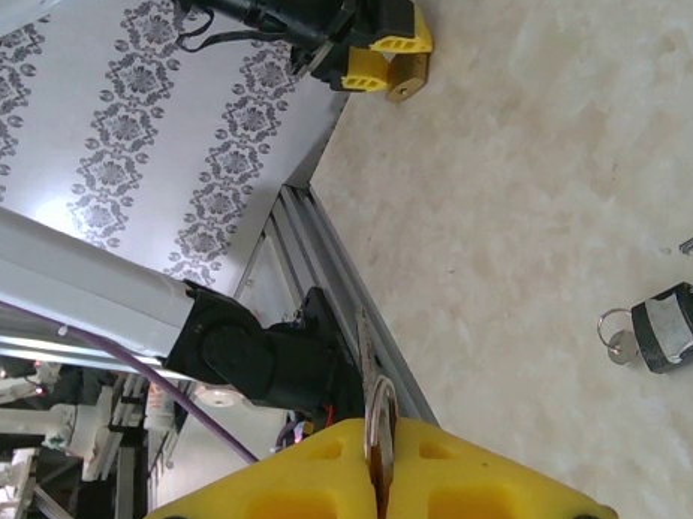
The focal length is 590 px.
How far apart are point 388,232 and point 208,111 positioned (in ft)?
1.034

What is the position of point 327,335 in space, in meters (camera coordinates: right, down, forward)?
(-0.017, 0.069, 0.540)

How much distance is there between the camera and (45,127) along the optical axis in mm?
653

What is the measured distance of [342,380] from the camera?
1.648ft

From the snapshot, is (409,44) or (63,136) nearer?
(409,44)

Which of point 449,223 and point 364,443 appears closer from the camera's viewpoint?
point 364,443

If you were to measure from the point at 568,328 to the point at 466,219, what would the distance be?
4.86 inches

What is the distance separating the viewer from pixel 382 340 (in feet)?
1.547

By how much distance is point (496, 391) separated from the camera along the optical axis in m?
0.346

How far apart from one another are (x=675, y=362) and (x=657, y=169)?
3.82 inches

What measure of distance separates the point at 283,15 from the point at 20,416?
45.93 inches

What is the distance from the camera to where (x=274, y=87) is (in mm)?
697

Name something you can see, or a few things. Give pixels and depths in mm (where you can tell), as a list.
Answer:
- brass padlock (406,90): 516 mm
- open padlock (681,316): 242 mm
- small key ring (618,343)

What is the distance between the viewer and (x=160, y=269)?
784 millimetres

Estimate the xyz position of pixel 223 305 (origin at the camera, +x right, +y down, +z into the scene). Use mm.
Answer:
(-94, 35, 459)

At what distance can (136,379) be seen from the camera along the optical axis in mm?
1285

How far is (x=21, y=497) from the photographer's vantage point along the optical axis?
322.6 centimetres

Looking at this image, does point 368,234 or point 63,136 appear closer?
point 368,234
